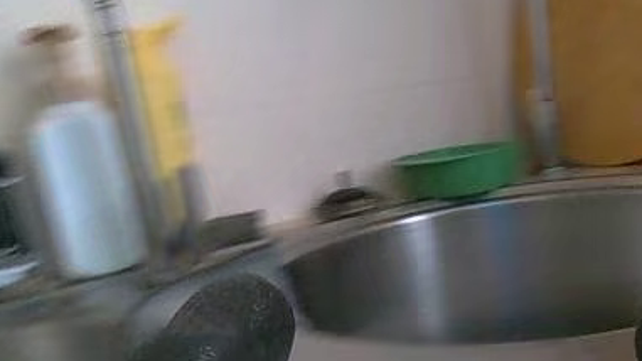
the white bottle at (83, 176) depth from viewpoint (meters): 0.522
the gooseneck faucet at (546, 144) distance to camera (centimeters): 78.2
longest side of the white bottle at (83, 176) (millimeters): 135
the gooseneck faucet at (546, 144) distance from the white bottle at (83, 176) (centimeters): 48.1
